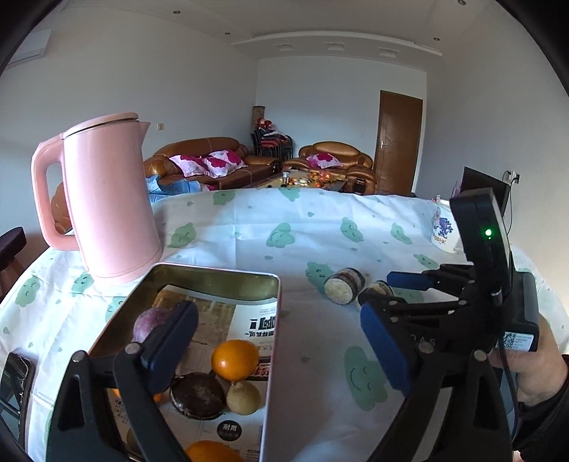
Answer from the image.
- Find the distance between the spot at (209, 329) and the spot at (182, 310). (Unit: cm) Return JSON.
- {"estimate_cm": 12.0}
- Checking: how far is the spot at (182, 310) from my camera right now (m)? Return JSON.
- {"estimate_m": 0.100}
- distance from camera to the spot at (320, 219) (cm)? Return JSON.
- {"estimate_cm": 42.7}
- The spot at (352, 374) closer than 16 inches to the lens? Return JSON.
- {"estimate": true}
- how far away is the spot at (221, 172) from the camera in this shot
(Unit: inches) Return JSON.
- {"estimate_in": 98.9}
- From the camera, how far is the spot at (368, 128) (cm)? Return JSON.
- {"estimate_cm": 351.2}
